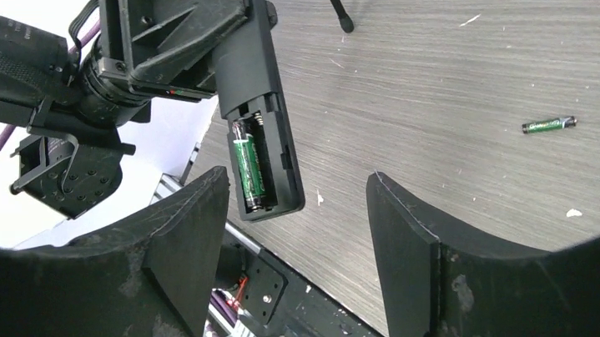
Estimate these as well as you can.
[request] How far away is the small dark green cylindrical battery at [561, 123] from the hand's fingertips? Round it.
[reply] around 0.31 m
